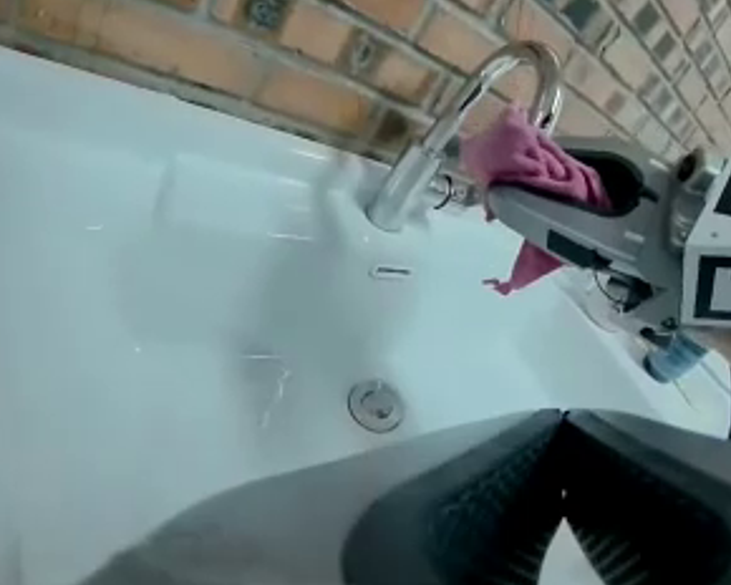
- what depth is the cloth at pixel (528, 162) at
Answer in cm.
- 20 centimeters
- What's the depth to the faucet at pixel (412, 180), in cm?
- 40 centimeters
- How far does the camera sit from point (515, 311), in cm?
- 48 centimeters
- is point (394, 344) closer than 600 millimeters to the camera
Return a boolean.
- True
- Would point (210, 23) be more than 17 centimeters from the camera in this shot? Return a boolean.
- True
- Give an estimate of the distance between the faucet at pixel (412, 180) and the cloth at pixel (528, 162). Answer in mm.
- 210 millimeters
